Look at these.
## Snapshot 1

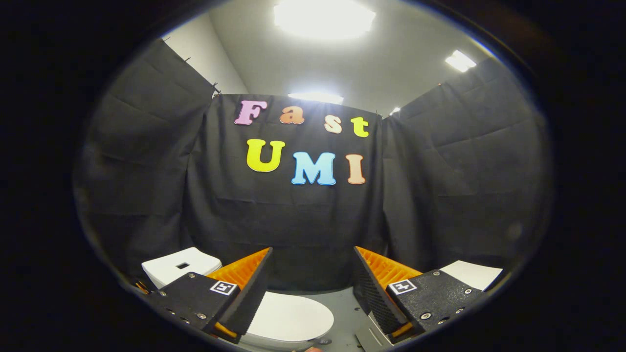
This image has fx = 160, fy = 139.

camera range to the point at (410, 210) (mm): 904
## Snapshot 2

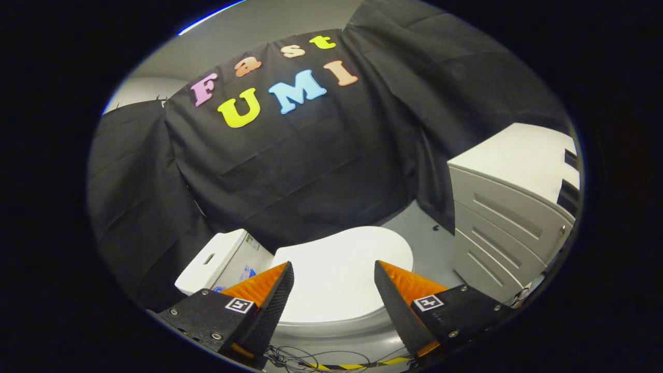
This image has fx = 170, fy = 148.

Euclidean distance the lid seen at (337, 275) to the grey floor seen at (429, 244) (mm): 661
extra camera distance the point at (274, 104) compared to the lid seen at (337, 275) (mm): 522
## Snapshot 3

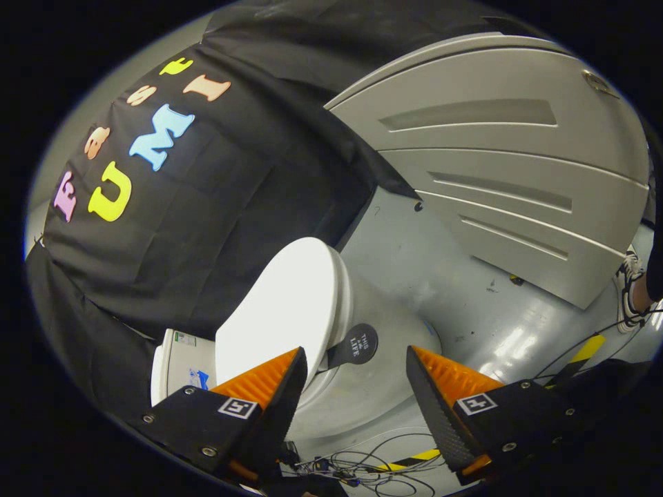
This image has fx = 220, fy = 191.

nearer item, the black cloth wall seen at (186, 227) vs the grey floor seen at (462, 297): grey floor
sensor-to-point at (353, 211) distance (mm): 1264
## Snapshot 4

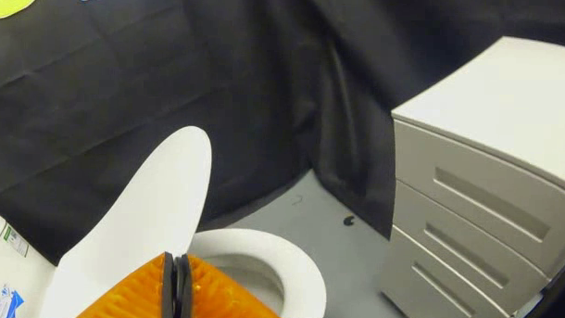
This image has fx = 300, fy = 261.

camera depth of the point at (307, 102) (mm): 1196
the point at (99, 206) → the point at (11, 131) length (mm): 475
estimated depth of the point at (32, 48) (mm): 655
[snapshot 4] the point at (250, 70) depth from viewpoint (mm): 1080
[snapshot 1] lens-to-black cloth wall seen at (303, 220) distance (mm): 1130
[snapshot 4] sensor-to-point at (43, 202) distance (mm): 839
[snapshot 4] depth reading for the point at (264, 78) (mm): 1121
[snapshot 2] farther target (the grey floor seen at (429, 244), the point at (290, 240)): point at (290, 240)
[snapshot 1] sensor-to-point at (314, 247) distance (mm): 1108
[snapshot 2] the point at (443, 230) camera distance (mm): 817
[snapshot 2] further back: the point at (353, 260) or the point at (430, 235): point at (430, 235)
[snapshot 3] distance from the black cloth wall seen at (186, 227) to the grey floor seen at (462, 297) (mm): 1163
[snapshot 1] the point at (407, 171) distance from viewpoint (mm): 1011
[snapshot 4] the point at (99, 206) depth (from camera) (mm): 982
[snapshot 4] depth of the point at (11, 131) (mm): 692
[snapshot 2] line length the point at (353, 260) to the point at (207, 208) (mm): 1053
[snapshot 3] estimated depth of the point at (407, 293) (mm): 620
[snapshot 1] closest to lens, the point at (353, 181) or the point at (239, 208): point at (239, 208)
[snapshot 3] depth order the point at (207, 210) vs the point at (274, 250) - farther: point at (274, 250)
